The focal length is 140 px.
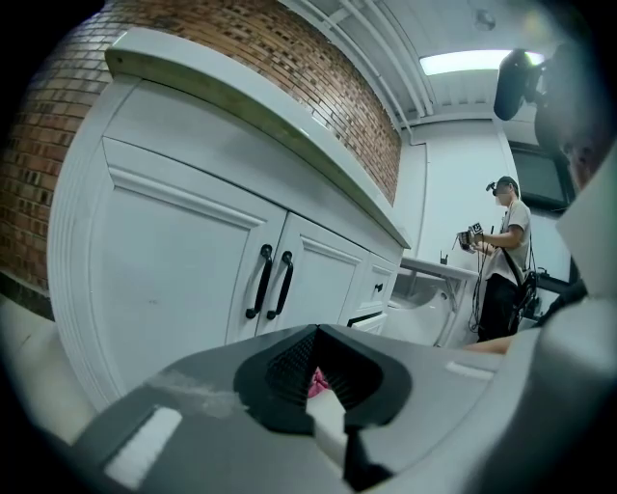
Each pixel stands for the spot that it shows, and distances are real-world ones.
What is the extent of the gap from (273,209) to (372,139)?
4.897 ft

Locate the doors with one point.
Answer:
[174,281]

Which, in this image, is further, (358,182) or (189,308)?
(358,182)

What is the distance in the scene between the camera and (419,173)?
1449 mm

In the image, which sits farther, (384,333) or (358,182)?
(384,333)

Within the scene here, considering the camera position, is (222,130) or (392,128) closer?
(222,130)

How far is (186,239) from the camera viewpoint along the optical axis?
0.483ft

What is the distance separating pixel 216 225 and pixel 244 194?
0.183 ft

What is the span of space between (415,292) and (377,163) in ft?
4.391

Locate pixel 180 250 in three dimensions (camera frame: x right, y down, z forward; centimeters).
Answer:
(-16.2, 0.2, 14.4)

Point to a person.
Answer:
(500, 256)

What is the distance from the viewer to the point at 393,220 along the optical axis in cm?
41.8

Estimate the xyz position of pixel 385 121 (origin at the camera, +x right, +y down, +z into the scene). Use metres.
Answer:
(0.854, -1.497, 1.273)

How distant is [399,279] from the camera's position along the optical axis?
136.9 cm

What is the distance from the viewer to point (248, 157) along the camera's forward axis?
0.563 ft

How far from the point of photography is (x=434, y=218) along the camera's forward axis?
1.283 metres

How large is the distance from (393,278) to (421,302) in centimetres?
54.9

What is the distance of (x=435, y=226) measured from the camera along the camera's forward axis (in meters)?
1.266

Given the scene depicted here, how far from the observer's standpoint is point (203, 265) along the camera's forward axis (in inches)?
6.53
